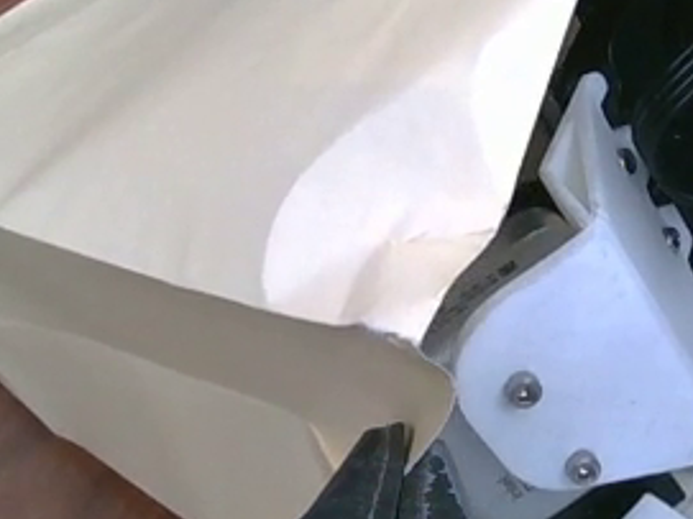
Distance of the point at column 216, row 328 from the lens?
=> About 163 mm from the camera.
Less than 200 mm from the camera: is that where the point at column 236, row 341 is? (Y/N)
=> Y.
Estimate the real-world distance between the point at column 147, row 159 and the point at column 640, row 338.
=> It comes to 89 mm.
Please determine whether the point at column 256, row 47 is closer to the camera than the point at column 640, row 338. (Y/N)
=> N.
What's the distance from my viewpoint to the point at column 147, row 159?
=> 177 mm or so.
